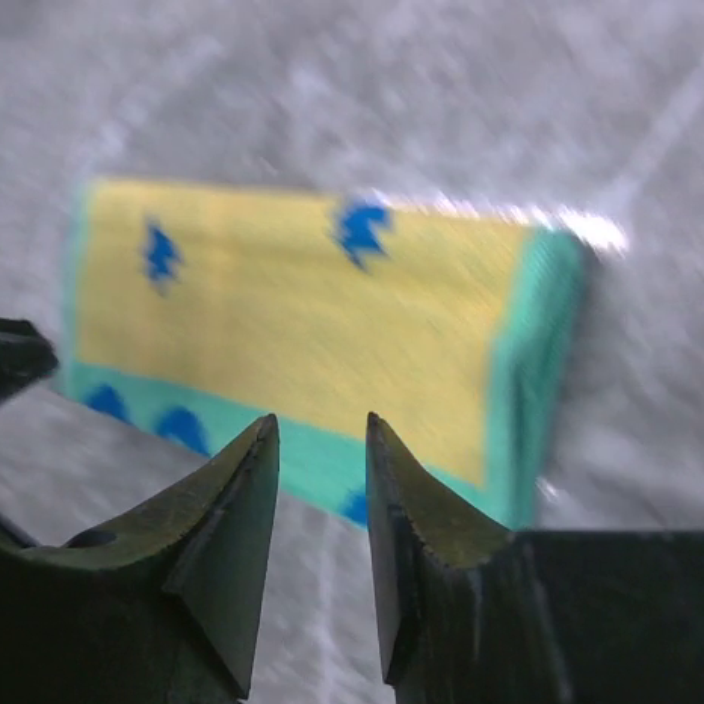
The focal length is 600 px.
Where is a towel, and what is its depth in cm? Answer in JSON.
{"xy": [224, 308], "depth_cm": 26.2}
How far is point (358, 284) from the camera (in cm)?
22.1
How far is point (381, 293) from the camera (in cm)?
21.6
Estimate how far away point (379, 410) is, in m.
0.221
